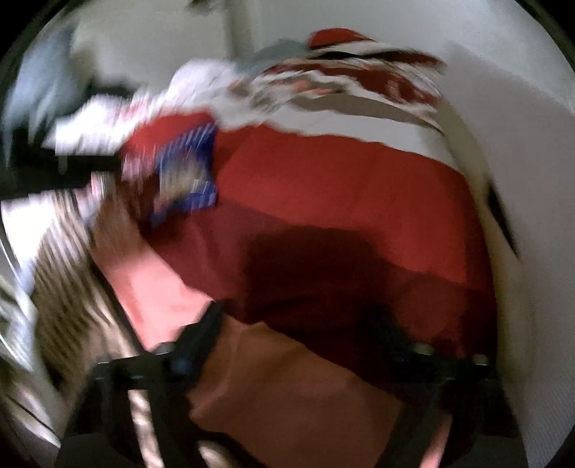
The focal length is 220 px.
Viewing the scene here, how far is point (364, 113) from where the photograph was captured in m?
0.19

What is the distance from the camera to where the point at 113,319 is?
4.63 inches

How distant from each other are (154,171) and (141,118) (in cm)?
28.4

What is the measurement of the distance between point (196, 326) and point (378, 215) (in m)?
0.10

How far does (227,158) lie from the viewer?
16.7 cm

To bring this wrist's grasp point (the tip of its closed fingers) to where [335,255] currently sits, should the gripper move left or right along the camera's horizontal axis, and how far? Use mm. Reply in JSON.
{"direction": "right", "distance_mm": 20}

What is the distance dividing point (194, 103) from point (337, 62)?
1.498 feet

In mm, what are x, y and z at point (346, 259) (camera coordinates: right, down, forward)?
(27, 6, 106)

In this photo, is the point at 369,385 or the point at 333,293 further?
the point at 333,293

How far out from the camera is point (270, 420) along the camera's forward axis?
7.3 cm

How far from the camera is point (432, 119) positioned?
0.17 m

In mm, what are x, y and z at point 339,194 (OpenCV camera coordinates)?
(28, -30, 127)

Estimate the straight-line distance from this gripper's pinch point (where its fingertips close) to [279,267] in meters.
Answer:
0.03

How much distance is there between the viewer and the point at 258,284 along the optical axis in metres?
0.11

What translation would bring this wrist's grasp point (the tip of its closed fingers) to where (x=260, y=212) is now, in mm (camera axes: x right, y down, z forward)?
(-21, -57, 3)

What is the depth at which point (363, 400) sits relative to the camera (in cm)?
7.2

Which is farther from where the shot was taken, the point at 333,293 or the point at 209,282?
the point at 209,282

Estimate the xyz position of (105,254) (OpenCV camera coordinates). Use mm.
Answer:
(-170, 8, 149)

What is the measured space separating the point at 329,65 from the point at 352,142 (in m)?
0.46

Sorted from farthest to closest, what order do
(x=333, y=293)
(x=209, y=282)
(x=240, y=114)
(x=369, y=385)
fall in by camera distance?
(x=240, y=114) > (x=209, y=282) > (x=333, y=293) > (x=369, y=385)

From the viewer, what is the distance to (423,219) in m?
0.11

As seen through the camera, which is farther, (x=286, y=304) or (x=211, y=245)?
(x=211, y=245)

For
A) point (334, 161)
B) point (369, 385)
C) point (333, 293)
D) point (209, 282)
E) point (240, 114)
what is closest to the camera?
point (369, 385)

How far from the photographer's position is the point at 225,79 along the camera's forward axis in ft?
1.34

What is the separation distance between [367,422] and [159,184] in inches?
8.68

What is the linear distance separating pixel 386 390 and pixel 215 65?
70.9 cm

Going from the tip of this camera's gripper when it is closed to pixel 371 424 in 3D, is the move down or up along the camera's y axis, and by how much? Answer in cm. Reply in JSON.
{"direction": "down", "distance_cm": 3.6}
